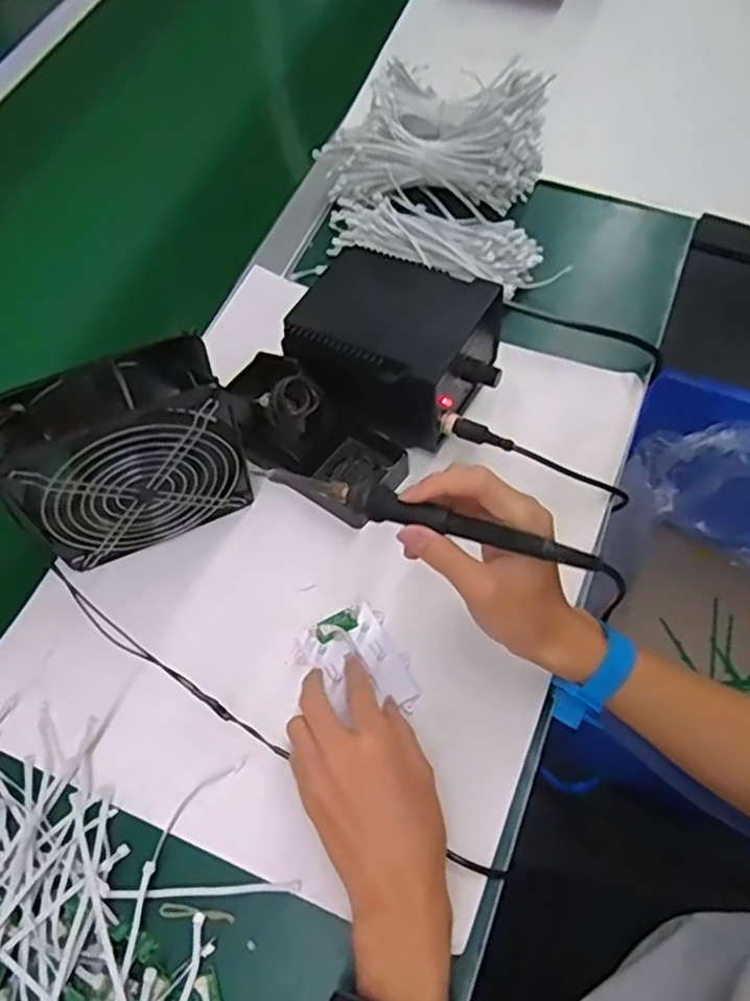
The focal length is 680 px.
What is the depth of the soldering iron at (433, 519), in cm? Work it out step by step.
Edges: (273, 482), (592, 554)
Actual span across the line of sight ≈ 19.1 cm
Span in pixels = √((592 − 273)² + (554 − 482)²) = 327 px
Distance from the camera = focal length × actual span ÷ span in pixels = 680 × 19.1 ÷ 327 = 39.7 cm
